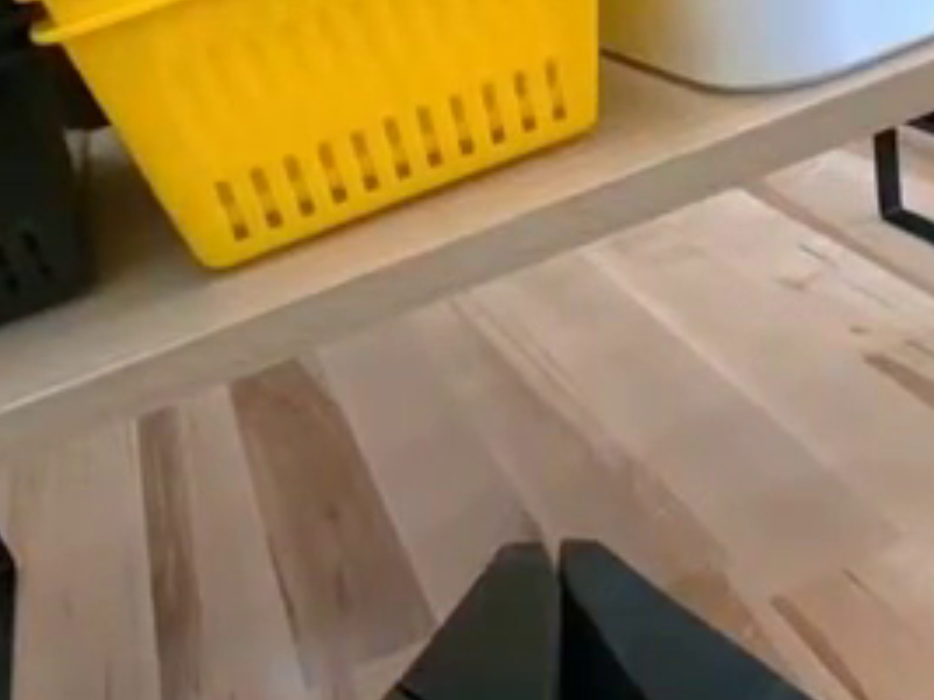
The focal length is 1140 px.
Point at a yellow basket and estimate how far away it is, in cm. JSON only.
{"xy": [355, 71], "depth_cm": 22.4}
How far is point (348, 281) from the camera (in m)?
0.221
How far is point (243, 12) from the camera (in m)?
0.211
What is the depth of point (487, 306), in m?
0.535
